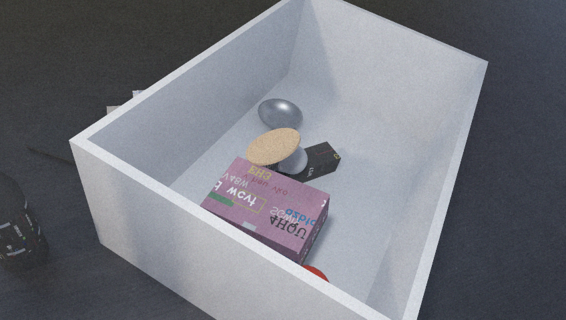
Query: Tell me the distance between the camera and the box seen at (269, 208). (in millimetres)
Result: I'd say 515 millimeters.
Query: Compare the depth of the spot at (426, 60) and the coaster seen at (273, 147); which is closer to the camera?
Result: The closer one is the coaster seen at (273, 147).
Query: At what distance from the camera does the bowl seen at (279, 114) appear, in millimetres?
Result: Its depth is about 847 millimeters.
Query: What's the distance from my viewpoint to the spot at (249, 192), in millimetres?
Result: It's 532 millimeters away.
